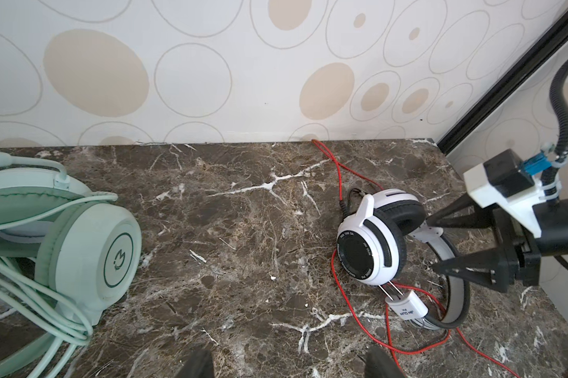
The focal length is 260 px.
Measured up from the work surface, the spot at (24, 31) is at 13.7 centimetres.
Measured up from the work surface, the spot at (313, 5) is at 21.0 centimetres.
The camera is 33.6 centimetres above the work surface.
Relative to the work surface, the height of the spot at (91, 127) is 2.3 centimetres.
